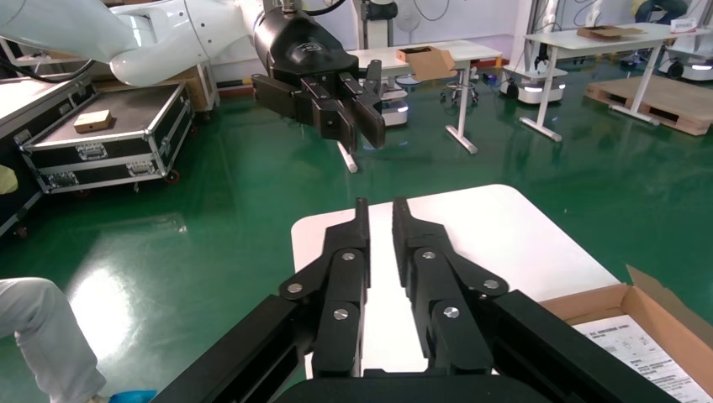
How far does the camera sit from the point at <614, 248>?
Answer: Maybe 187.4cm.
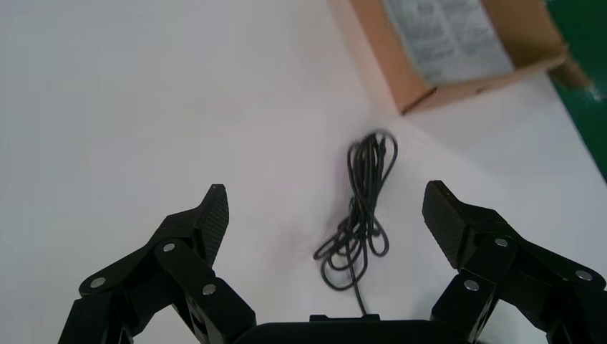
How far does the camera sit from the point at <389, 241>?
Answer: Maybe 26.1cm.
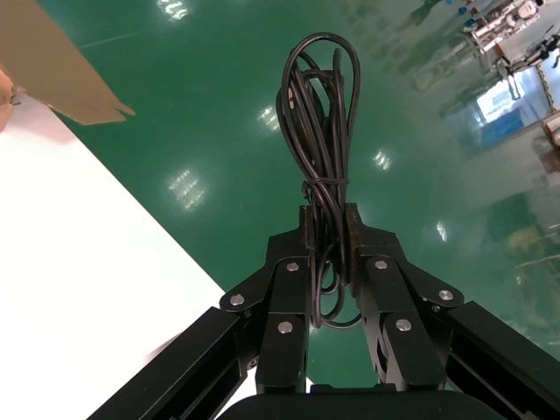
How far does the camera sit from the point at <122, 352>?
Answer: Maybe 38.1cm.
